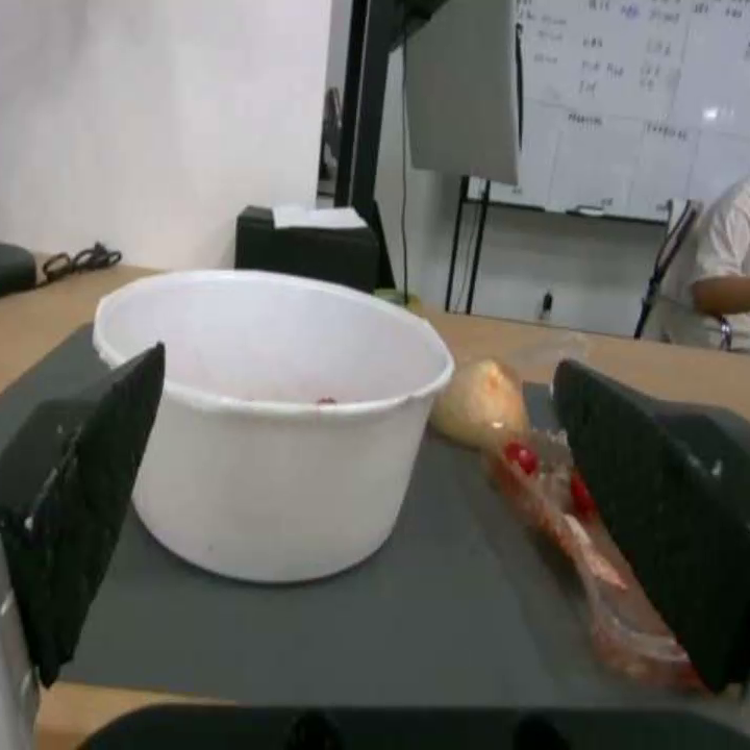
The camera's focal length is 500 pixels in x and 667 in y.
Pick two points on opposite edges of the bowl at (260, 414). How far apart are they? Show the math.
True size ~ 21.1 cm
Opposite edges: (230, 577), (287, 275)
Apparent size = sqrt((287 - 230)**2 + (577 - 275)**2) = 307 px
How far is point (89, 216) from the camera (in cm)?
78.2
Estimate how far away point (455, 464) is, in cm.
39.6
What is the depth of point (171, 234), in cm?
78.9
